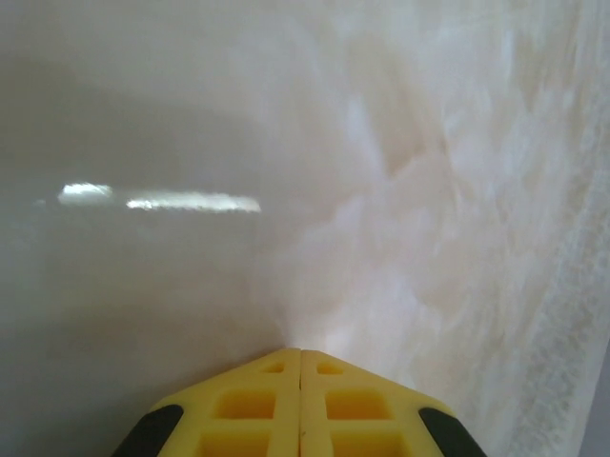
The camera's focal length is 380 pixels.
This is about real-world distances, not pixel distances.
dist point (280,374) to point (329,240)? 3.4 cm.
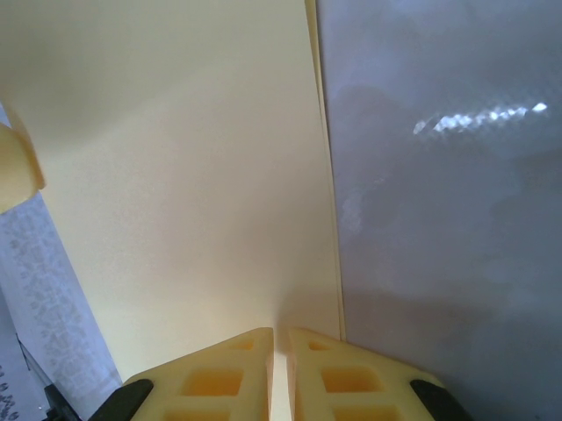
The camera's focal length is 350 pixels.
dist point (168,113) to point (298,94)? 4.4 cm.
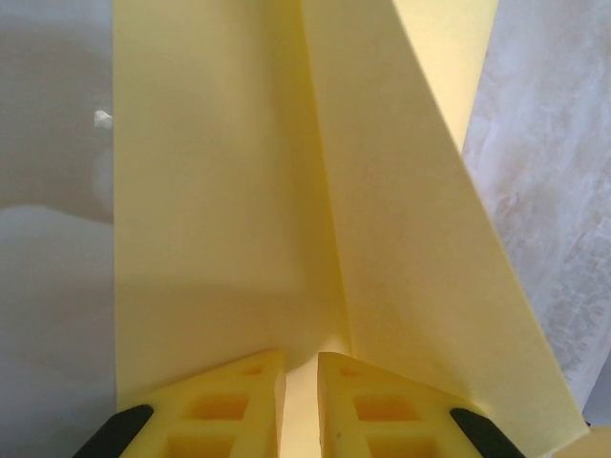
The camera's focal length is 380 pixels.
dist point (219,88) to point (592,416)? 70.8 cm.
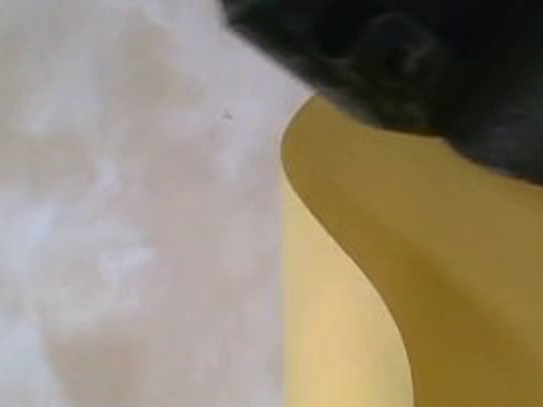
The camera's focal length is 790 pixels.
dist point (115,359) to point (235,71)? 6.3 cm.
